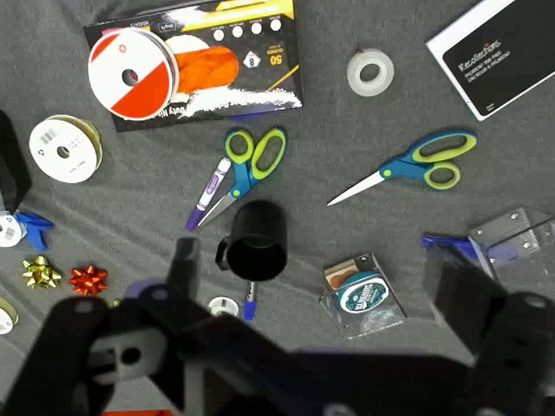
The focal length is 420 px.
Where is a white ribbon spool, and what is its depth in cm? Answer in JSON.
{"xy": [369, 56], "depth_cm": 51.9}
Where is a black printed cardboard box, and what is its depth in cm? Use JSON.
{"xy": [249, 26], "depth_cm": 46.7}
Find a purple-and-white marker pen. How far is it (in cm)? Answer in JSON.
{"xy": [226, 163], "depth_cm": 61.7}
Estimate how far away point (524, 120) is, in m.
0.545
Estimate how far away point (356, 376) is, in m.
0.088
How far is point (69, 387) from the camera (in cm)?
8.1
